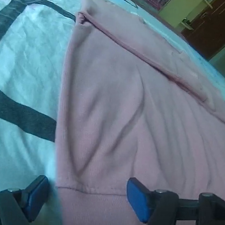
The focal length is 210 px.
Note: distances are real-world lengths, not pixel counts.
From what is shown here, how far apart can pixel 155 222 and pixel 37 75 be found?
0.580ft

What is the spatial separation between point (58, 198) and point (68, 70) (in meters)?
0.142

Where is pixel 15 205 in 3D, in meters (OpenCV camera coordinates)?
(-0.040, 0.039, 0.077)

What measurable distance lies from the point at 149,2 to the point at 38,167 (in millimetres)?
2778

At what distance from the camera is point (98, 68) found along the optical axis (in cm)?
27.7

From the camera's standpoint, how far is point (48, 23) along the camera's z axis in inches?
10.75

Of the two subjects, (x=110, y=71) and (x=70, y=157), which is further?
(x=110, y=71)

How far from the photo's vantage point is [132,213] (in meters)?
0.175

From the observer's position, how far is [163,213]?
0.257 ft

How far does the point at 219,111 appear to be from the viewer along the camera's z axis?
0.548 meters

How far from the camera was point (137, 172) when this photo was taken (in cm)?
20.6

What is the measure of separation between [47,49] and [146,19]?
1.678 feet

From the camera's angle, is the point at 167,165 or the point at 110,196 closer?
the point at 110,196

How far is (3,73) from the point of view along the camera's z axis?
177 mm

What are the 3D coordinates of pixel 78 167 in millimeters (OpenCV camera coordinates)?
(-28, 45, 168)

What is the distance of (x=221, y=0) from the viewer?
107.03 inches

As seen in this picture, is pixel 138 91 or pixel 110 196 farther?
pixel 138 91
